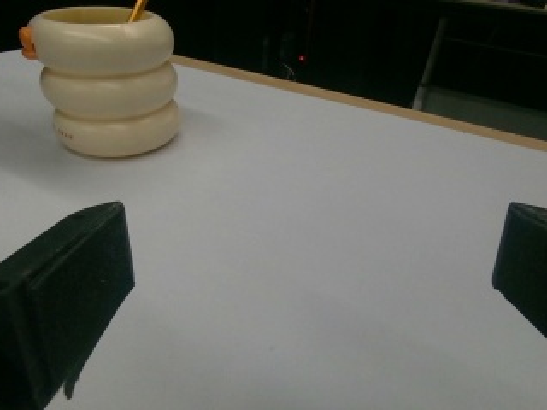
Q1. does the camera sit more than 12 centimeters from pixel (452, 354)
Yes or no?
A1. yes

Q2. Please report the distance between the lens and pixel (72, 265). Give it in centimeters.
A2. 7 centimeters

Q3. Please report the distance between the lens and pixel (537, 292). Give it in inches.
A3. 3 inches

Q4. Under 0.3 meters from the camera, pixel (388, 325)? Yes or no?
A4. yes

